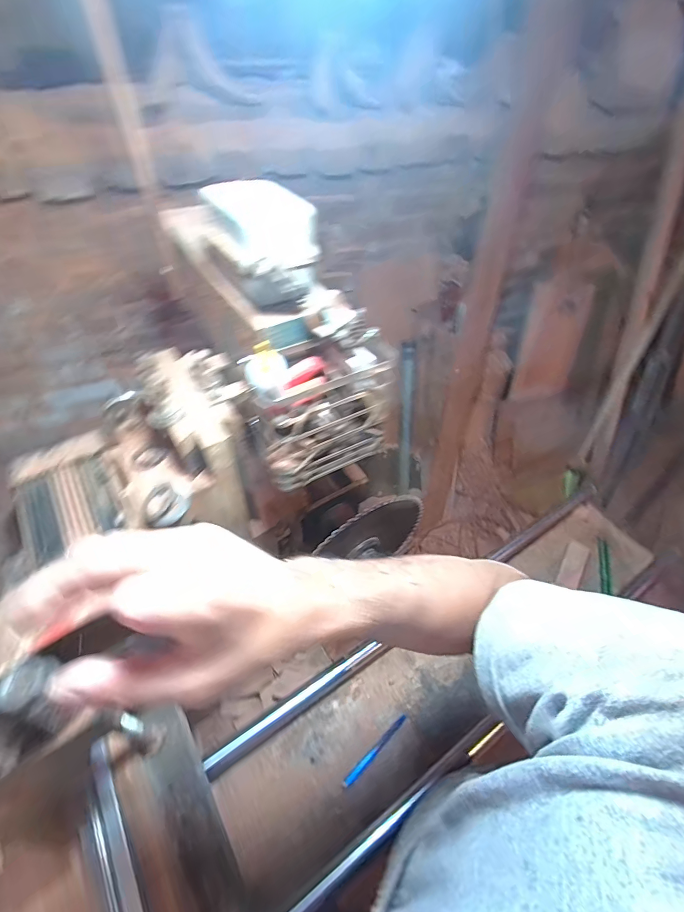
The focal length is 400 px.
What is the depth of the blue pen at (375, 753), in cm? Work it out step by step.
Edges: (406, 716), (343, 787)
True size across the line of sight ≈ 15.3 cm
Apparent size = sqrt((406 - 343)^2 + (787 - 716)^2) = 95 px
Distance from the camera = focal length * true size / apparent size = 400 * 15.3 / 95 = 64.4 cm
